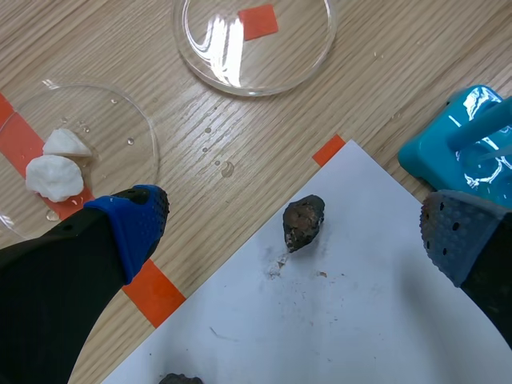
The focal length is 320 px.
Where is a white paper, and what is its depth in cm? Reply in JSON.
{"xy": [359, 320], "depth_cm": 15.2}
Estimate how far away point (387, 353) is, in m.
0.15
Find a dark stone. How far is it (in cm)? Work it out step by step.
Pixel: (305, 222)
Edge pixels: (302, 198), (305, 244)
Size in pixels = √((305 - 302)² + (244 - 198)²) = 46 px
Physical size ≈ 2.1 cm
Distance = focal length · physical size / size in pixels = 320 · 2.1 / 46 = 14.6 cm
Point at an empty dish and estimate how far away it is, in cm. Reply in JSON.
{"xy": [253, 39], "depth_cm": 17.9}
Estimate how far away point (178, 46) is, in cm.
17.8
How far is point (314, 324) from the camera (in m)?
0.15
